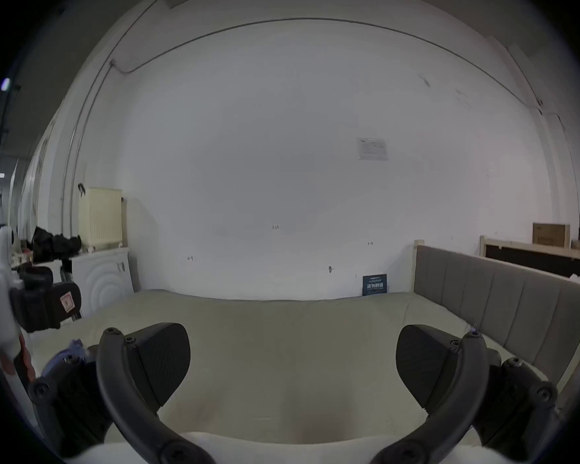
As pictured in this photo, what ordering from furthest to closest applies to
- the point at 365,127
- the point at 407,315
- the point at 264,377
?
the point at 365,127
the point at 407,315
the point at 264,377

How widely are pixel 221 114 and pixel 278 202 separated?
810mm

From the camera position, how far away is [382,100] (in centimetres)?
107.2

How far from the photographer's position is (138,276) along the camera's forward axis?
49.21 inches

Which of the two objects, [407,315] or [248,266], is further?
[248,266]

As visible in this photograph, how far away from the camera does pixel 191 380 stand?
402 mm

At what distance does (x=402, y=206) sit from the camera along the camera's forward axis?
1.11 m

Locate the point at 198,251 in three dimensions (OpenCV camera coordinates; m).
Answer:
(-0.638, 0.131, 1.198)

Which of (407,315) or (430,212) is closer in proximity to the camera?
(407,315)

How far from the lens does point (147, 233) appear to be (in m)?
1.23

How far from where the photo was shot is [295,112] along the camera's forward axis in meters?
1.12

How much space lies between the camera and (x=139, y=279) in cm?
125.0

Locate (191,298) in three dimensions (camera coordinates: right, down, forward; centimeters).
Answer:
(-68.5, 45.6, 112.7)

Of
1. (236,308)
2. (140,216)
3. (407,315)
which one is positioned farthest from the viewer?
(140,216)

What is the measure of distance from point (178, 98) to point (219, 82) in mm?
404

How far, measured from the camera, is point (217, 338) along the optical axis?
0.67m

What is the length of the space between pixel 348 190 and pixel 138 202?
64.97 inches

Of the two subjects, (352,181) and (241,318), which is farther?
(352,181)

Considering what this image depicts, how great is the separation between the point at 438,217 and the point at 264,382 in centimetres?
147.0

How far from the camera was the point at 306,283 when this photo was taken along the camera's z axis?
116.1 centimetres

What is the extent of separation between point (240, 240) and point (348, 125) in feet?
3.52

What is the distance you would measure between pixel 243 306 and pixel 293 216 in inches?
24.92

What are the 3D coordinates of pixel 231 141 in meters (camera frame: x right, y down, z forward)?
(-0.404, -0.623, 1.150)
